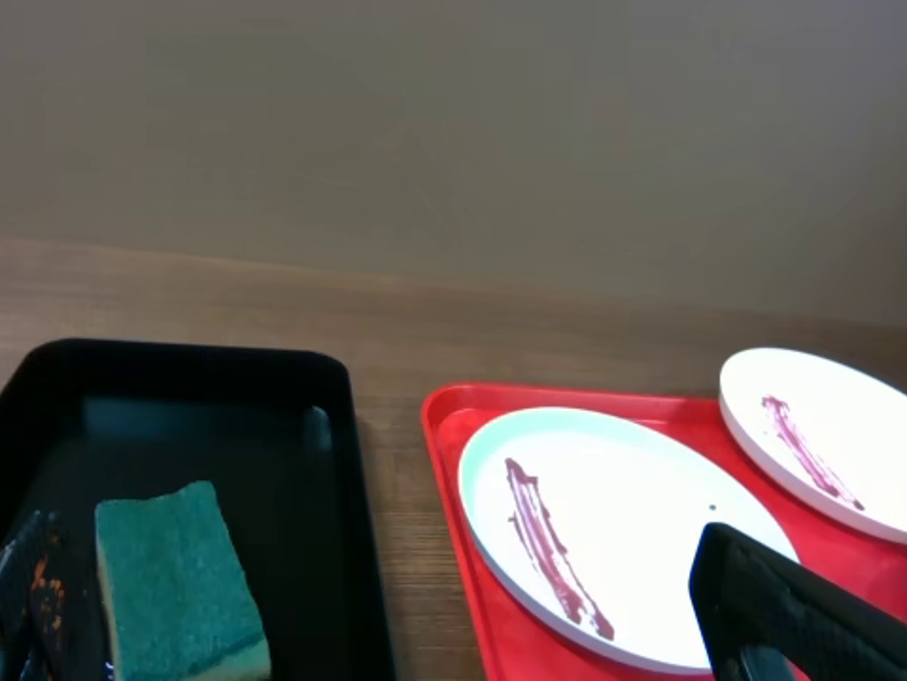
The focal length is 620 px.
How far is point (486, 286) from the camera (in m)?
0.633
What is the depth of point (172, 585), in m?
0.240
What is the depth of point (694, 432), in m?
0.452
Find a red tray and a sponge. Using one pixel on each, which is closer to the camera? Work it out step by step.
Red tray: pixel (864, 564), depth ≈ 35.8 cm
Sponge: pixel (188, 634), depth ≈ 22.4 cm
Compare the depths: 22.4 < 35.8
Answer: sponge
